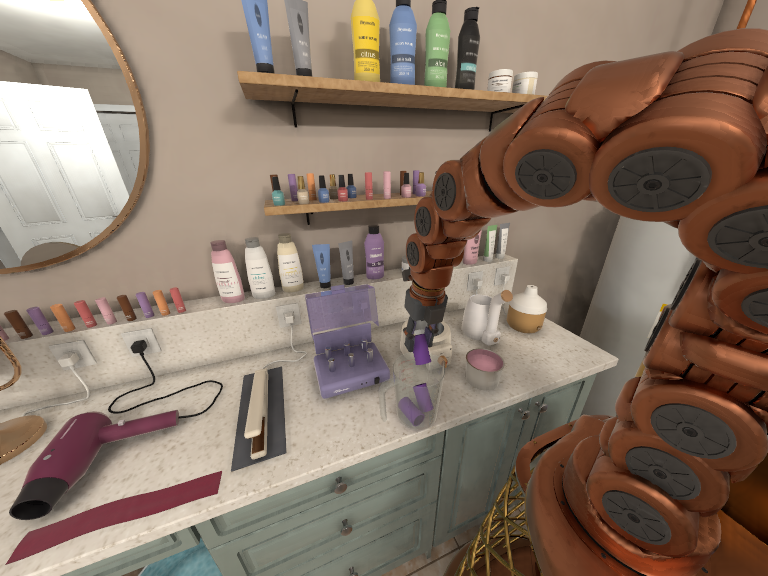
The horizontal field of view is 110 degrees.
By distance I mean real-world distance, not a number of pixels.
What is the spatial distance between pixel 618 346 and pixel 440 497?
1.031 m

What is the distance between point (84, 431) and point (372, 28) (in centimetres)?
110.6

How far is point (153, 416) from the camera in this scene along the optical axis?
64.0 cm

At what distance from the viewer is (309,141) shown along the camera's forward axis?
81.5 cm

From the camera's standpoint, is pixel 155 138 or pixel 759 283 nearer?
pixel 759 283

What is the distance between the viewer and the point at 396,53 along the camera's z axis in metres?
0.695

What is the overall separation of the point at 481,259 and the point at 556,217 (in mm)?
470

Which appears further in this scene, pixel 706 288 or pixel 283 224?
pixel 283 224

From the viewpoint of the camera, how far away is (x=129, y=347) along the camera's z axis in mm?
762

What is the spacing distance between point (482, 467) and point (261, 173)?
1.150 m

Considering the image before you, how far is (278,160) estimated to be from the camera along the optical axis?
0.805 metres

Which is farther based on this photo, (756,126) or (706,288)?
(706,288)

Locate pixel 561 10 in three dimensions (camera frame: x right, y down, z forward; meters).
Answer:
(0.608, -0.951, 0.929)

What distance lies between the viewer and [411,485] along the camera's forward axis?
30.31 inches

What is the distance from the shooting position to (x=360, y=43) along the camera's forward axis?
25.75 inches

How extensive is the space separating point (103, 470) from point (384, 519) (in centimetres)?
69.4

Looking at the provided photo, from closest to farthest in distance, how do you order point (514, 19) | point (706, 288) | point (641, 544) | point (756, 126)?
point (756, 126), point (706, 288), point (641, 544), point (514, 19)

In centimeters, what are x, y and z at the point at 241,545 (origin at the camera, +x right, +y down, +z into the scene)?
(-32.3, 58.4, 61.4)

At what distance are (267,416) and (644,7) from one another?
1929 mm

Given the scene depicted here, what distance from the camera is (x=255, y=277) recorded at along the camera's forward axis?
32.73 inches

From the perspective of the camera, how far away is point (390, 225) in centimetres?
101.1

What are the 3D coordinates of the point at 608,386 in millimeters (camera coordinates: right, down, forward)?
(1071, 470, 1293)

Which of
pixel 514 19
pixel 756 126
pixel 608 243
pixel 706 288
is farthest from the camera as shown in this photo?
pixel 608 243
